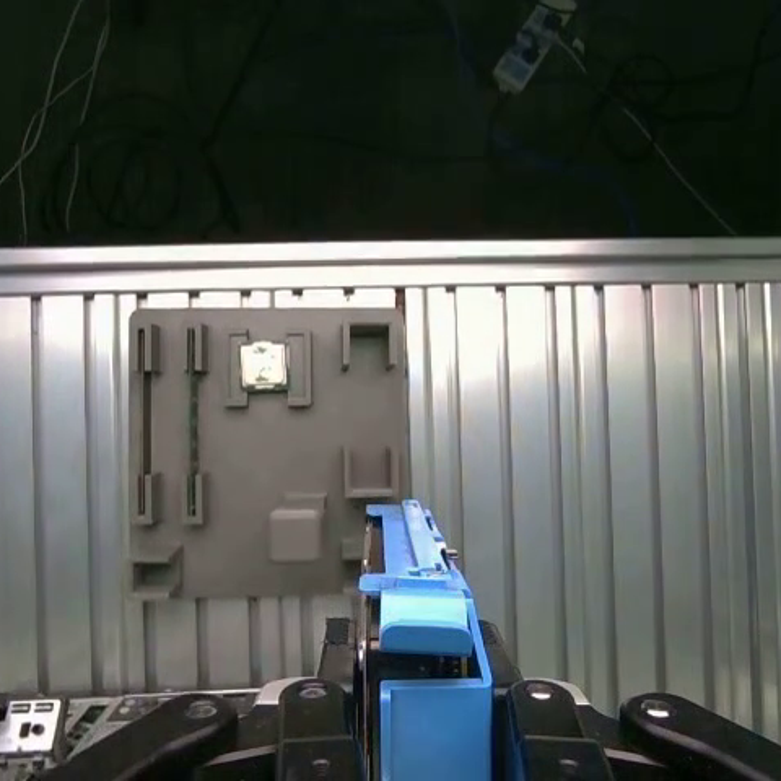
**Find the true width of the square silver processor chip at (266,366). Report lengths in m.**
Roughly 0.033 meters.

